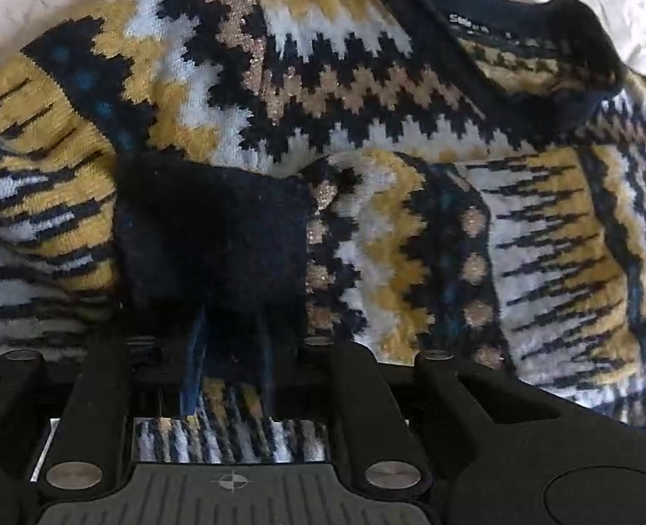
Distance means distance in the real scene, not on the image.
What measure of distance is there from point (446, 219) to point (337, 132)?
5.0 centimetres

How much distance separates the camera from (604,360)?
22.0 cm

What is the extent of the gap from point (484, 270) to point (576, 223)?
0.238 ft

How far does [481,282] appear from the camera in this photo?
0.20 m

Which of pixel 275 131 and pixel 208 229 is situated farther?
pixel 275 131

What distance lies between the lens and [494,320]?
197 mm

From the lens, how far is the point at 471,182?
21.0cm

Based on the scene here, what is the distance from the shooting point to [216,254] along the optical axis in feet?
0.48

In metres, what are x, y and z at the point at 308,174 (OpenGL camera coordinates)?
(-0.005, 0.029, -0.177)

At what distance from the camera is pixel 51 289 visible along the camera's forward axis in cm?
13.2

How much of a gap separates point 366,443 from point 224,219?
8.9 centimetres

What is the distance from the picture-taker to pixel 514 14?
271 mm

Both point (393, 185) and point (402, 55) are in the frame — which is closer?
point (393, 185)

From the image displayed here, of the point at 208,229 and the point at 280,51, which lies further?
the point at 280,51

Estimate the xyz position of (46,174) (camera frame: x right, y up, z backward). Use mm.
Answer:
(-73, 22, -128)

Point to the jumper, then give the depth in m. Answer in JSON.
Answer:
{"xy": [311, 116], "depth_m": 0.185}

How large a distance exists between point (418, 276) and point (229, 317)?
7.1 centimetres

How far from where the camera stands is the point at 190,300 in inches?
5.66
